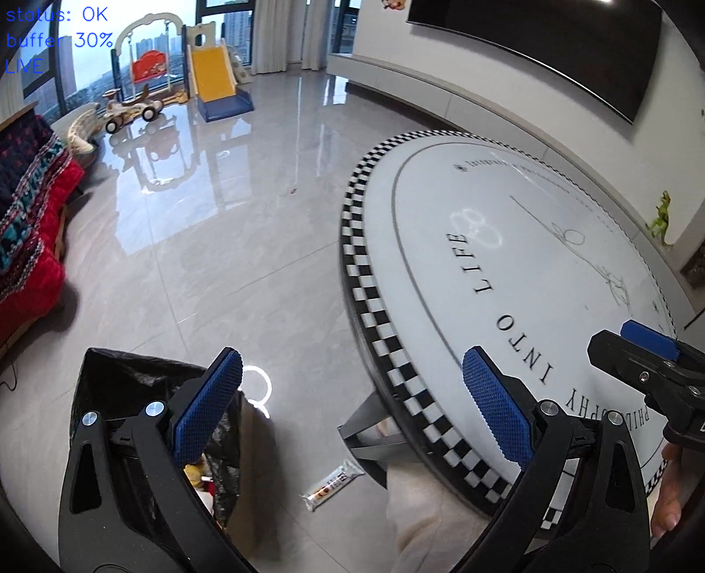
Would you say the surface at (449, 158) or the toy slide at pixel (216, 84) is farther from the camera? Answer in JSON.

{"value": "toy slide at pixel (216, 84)"}

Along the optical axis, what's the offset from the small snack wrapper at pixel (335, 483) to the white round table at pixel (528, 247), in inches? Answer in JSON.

{"value_in": -5.1}

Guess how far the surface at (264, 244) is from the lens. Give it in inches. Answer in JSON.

{"value_in": 30.6}

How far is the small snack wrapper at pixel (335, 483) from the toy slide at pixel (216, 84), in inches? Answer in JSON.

{"value_in": 97.1}

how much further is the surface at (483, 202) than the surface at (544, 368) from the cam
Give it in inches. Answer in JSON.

{"value_in": 5.7}

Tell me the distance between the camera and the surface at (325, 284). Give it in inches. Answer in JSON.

{"value_in": 28.2}

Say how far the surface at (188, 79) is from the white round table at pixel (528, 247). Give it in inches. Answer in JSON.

{"value_in": 113.4}

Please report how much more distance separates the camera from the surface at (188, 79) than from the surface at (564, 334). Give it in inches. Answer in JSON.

{"value_in": 56.4}

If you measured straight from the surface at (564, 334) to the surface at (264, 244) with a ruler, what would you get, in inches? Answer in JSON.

{"value_in": 29.9}

